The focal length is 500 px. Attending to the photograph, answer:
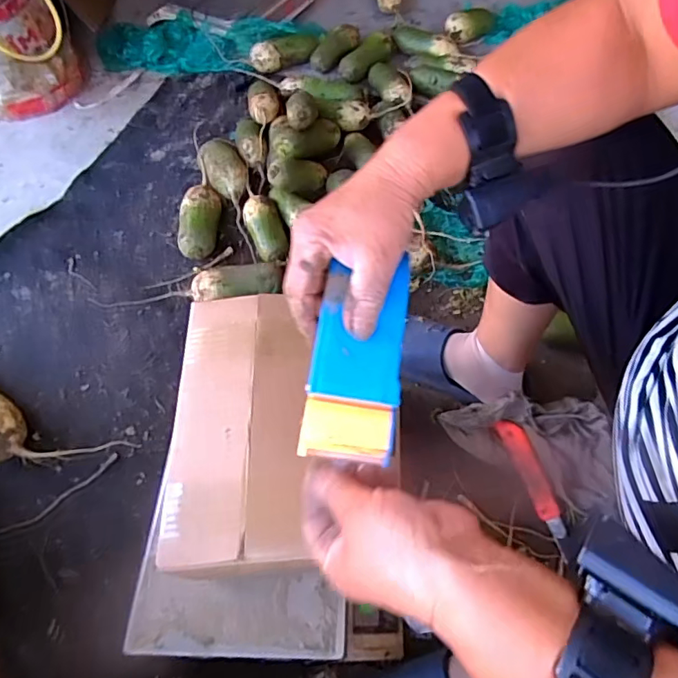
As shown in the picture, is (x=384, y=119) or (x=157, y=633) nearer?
(x=157, y=633)

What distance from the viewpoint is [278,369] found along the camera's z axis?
500mm

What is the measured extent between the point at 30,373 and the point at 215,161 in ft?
1.544

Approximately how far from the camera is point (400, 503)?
12.34 inches

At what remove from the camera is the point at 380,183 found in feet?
1.097

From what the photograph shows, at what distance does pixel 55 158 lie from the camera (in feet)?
3.446

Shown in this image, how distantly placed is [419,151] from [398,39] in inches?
38.40

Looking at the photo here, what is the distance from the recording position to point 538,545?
2.254 feet

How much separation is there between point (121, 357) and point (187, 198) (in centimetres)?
29.9

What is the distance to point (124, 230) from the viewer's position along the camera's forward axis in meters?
0.962

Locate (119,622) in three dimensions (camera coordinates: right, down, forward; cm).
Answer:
(-26.7, 34.1, 68.9)

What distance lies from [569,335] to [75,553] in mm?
770

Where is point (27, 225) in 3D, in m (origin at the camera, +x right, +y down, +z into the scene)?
(-0.566, -0.217, 0.937)

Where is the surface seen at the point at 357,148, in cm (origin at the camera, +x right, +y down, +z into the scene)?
(4.0, -38.2, 94.6)

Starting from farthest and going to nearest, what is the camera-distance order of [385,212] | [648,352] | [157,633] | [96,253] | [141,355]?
[96,253]
[141,355]
[157,633]
[648,352]
[385,212]

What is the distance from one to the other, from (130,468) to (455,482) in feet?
1.522

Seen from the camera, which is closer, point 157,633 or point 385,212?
point 385,212

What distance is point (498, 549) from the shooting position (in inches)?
11.84

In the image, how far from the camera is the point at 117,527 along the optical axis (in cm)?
74.0

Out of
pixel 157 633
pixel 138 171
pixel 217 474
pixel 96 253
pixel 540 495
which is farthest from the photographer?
pixel 138 171

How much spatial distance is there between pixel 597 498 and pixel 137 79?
1236 mm

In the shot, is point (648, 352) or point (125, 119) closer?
point (648, 352)

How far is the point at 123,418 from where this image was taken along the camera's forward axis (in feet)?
2.627
